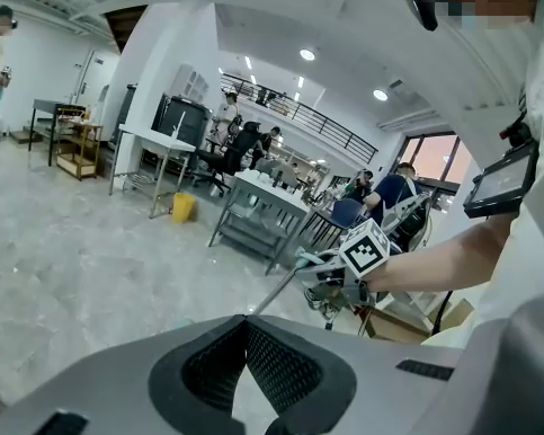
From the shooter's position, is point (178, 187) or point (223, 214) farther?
point (178, 187)

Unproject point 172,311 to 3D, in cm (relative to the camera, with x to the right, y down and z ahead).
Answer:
(-56.3, 54.7, 79.7)

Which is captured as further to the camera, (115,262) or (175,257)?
(175,257)

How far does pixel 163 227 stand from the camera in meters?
1.449

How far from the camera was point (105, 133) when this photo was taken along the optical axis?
64.82 inches

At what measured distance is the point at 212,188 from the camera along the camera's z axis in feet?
7.420

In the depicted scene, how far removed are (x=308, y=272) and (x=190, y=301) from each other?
928mm

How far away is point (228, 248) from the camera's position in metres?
1.725

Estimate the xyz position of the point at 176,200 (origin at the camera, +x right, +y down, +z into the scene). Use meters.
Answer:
(-0.974, -0.198, 1.589)

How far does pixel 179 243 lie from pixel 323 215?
193.9cm

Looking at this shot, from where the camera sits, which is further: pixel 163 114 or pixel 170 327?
pixel 163 114

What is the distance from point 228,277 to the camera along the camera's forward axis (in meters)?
1.327

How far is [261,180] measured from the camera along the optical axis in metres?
1.644

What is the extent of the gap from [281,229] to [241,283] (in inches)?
27.64

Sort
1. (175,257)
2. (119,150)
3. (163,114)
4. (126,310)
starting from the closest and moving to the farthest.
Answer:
(126,310) < (175,257) < (119,150) < (163,114)

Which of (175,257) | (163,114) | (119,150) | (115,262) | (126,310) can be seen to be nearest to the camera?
(126,310)

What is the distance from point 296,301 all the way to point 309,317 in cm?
18.9

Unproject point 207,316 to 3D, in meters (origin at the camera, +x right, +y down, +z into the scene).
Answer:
(-0.387, 0.618, 0.912)

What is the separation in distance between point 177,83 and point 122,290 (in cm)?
368.3

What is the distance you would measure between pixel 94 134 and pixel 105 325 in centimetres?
253.9

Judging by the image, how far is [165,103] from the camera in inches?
77.06

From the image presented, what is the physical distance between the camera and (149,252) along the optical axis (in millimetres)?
1074

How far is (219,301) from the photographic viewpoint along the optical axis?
1.063m
